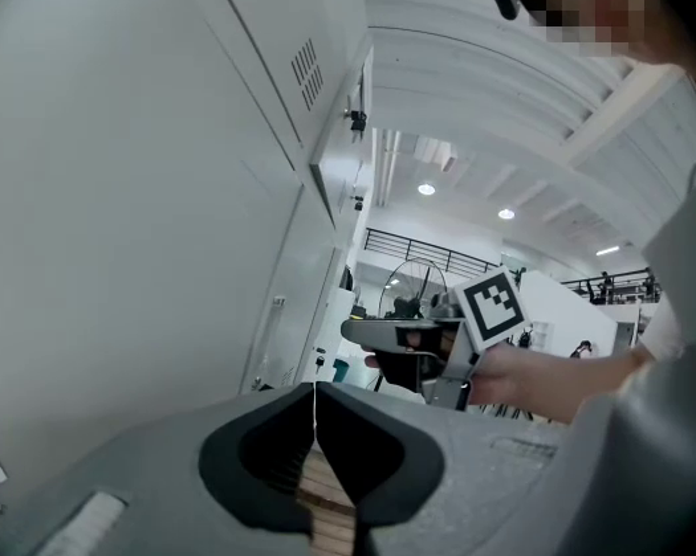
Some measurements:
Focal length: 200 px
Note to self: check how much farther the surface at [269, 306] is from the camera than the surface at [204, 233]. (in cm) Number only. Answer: 12.6
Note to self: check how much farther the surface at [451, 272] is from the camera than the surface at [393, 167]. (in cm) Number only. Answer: 110.1
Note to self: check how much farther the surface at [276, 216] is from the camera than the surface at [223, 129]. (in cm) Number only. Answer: 10.2
